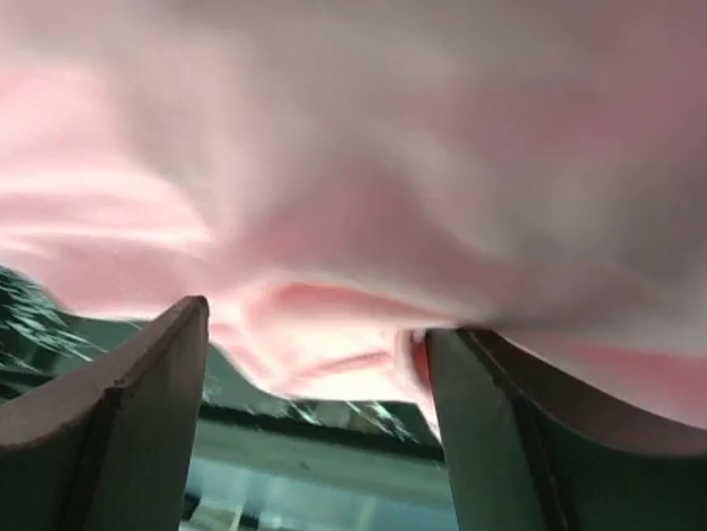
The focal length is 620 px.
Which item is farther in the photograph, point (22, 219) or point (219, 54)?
point (22, 219)

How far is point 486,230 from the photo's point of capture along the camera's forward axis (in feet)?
0.403

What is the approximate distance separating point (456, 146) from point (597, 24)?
3.2cm

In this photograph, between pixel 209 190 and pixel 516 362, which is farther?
pixel 209 190

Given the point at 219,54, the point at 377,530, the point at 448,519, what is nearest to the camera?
the point at 219,54

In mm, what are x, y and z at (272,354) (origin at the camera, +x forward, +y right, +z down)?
(173, -23, 25)

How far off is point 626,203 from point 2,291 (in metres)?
0.254

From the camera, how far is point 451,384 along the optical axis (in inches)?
4.92

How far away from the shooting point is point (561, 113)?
0.099 metres

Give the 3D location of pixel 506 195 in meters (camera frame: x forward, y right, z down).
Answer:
(0.115, 0.028, -0.013)

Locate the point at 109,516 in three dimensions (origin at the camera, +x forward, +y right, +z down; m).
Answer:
(0.082, -0.033, 0.033)

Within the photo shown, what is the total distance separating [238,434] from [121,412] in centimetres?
31.7

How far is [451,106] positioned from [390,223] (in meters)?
0.032

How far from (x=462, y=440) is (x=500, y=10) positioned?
0.246ft

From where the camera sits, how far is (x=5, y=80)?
0.397 ft

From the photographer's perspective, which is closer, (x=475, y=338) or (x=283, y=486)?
(x=475, y=338)

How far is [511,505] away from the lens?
0.289 ft

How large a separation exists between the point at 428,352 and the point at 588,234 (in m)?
0.049

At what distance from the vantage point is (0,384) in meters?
0.450

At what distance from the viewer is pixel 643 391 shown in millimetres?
146

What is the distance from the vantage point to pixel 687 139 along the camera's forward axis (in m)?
0.097

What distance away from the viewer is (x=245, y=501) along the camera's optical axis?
676 mm

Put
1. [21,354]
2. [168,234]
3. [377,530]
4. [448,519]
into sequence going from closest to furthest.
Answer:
[168,234] < [21,354] < [448,519] < [377,530]
